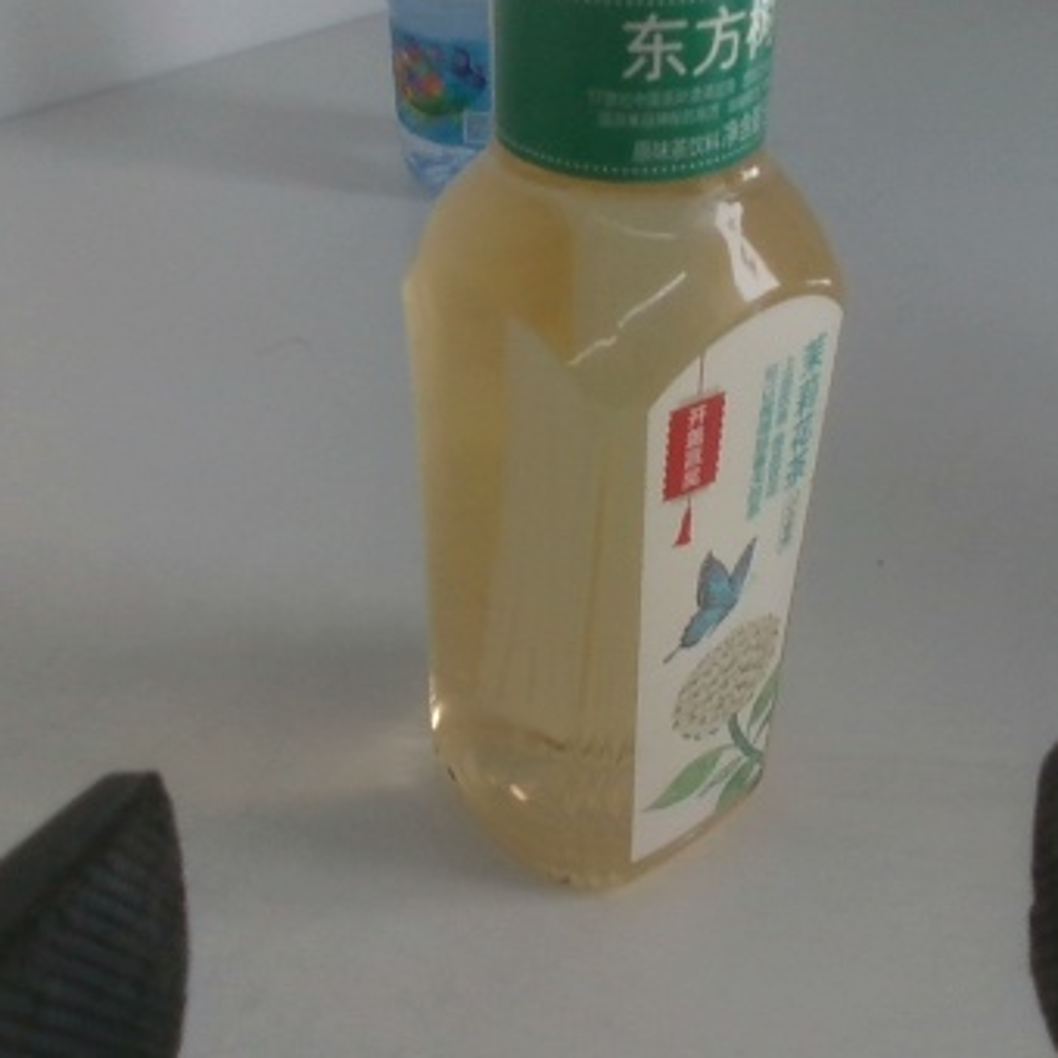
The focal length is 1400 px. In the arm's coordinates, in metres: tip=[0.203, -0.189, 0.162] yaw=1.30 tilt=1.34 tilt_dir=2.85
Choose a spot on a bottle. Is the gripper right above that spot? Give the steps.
Bottle: at (620, 284)
Spot straight below the gripper: below the picture
Offset right in the picture ≈ 0.004 m
Offset up in the picture ≈ 0.100 m
Picture right, in the arm's axes = (cos(yaw), sin(yaw)) = (cos(1.30), sin(1.30)) = (0.267, 0.964)
Picture up, in the arm's axes = (-sin(yaw), cos(yaw)) = (-0.964, 0.267)
Move = offset right × picture right + offset up × picture up = 0.004 × (0.267, 0.964) + 0.100 × (-0.964, 0.267) = (-0.095, 0.031) m
Goal = tip + move = (0.203, -0.189) + (-0.095, 0.031) = (0.108, -0.158) m
Length of the move = √((-0.095)² + 0.031²) = 0.100 m
Lined up (within 0.02 m)? 0.100 ≥ 0.02, so no
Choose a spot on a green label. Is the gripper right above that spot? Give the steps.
Green label: at (627, 63)
Spot straight below the gripper: below the picture
Offset right in the picture ≈ 0.003 m
Offset up in the picture ≈ 0.104 m
Picture right, in the arm's axes = (cos(yaw), sin(yaw)) = (cos(1.30), sin(1.30)) = (0.267, 0.964)
Picture up, in the arm's axes = (-sin(yaw), cos(yaw)) = (-0.964, 0.267)
Move = offset right × picture right + offset up × picture up = 0.003 × (0.267, 0.964) + 0.104 × (-0.964, 0.267) = (-0.099, 0.031) m
Goal = tip + move = (0.203, -0.189) + (-0.099, 0.031) = (0.104, -0.158) m
Length of the move = √((-0.099)² + 0.031²) = 0.104 m
Lined up (within 0.02 m)? 0.104 ≥ 0.02, so no
